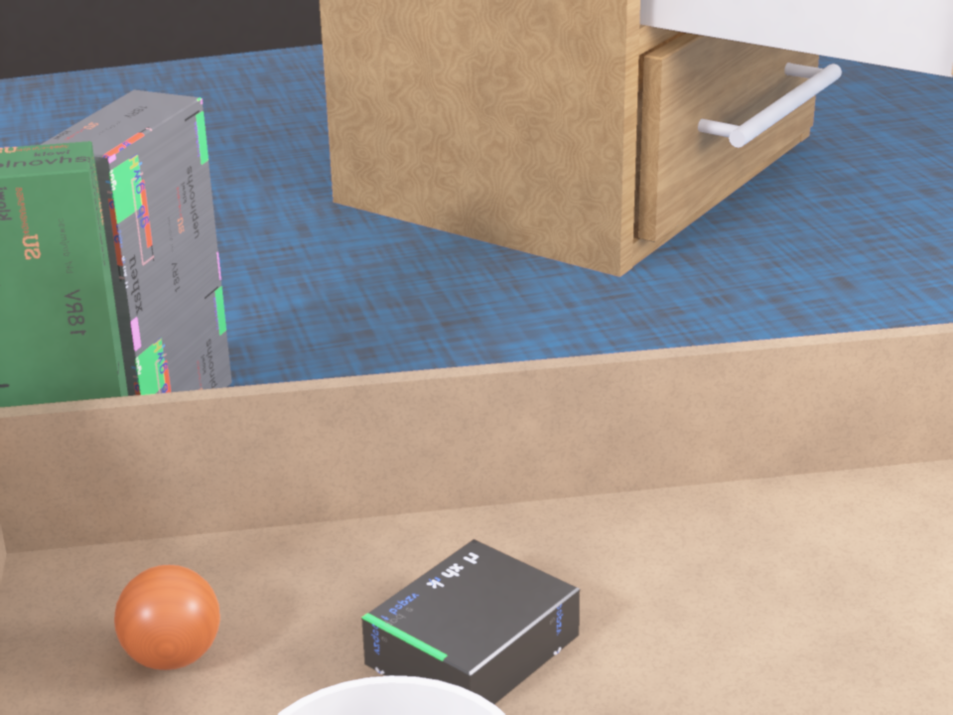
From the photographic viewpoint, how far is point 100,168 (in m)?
0.737

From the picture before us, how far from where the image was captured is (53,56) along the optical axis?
395.0 centimetres

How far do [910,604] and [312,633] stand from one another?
259 mm

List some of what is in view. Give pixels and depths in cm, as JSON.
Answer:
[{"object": "ball", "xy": [167, 617], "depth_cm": 63.8}]

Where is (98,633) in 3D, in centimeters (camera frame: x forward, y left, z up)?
(68.5, 16.2, -11.8)

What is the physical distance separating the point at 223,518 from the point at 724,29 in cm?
40.3

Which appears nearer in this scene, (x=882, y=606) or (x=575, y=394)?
(x=882, y=606)

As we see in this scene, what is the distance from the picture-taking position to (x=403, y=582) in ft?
2.338

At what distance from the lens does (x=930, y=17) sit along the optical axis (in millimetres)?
839

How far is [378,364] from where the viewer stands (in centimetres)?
89.7

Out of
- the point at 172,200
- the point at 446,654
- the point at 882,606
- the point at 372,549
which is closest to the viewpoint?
the point at 446,654

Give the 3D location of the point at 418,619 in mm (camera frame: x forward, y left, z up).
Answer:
(647, 24, -106)

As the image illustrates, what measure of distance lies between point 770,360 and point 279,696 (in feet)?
0.909

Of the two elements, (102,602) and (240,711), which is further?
(102,602)

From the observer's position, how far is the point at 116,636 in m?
0.683

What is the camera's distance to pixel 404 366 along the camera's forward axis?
894 mm

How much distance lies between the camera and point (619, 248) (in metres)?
0.982

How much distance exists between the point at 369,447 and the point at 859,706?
247 millimetres
